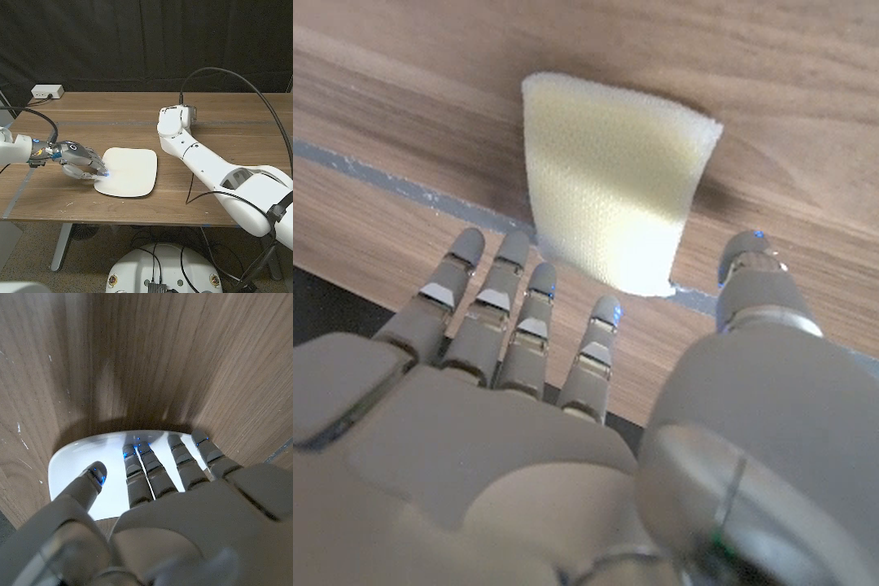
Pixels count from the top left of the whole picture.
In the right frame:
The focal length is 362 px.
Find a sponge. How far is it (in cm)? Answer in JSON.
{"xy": [614, 179], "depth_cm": 14.4}
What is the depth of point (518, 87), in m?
0.149
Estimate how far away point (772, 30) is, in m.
0.102
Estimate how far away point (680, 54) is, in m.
0.116
